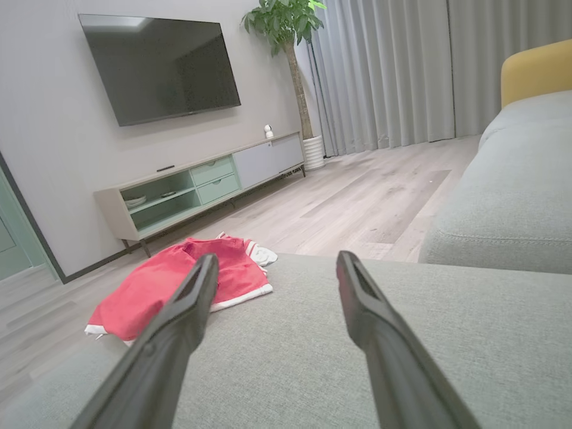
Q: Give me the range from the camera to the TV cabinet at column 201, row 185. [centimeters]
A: ~231.3 centimeters
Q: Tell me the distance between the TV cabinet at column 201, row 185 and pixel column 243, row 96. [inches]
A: ~52.1 inches
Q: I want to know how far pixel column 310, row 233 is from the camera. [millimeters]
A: ~1678 millimeters
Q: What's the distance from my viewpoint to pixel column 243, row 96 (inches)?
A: ~124.0 inches
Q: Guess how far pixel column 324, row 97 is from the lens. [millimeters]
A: ~4121 millimeters
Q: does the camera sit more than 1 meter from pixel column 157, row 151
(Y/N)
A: Y
